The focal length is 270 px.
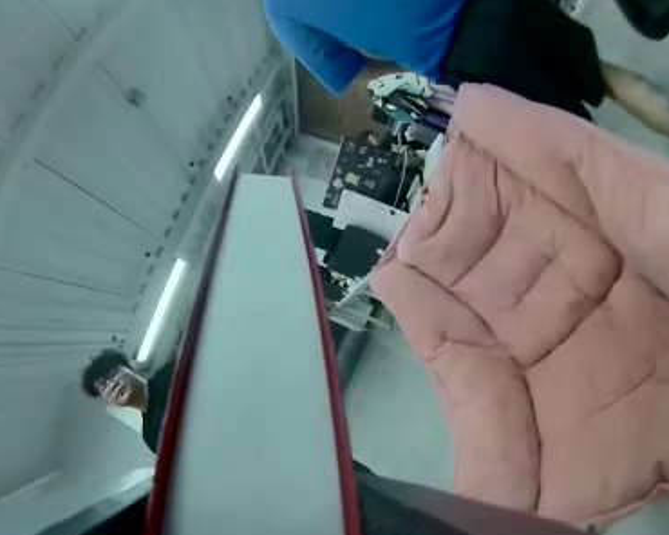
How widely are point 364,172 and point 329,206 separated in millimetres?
231

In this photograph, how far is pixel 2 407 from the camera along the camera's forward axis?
0.835m

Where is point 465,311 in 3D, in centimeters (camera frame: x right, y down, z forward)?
(34.7, 10.3, 71.9)

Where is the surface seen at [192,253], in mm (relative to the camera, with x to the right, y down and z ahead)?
(-1826, -243, 3290)

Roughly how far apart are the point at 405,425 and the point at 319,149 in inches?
180.25

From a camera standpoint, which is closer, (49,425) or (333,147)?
(49,425)

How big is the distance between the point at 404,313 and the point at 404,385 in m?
1.774

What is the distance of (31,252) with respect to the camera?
109.2 cm

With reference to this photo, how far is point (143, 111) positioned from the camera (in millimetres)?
1803

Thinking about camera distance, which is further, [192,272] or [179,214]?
[192,272]

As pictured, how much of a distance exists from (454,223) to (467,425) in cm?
46.7

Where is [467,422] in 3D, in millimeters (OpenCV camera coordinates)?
(288, 293, 500)

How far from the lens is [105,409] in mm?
1557

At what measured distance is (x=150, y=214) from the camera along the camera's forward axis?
232.2 centimetres

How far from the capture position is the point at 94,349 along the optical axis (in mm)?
1880

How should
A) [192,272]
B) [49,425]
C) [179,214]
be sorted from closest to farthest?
[49,425]
[179,214]
[192,272]

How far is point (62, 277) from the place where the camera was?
138.9 centimetres

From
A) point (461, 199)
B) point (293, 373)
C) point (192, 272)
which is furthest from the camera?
point (192, 272)

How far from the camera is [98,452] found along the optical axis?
4.677 ft

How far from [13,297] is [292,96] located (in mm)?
4503

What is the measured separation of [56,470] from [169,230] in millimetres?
2955

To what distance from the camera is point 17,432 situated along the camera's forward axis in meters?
0.937
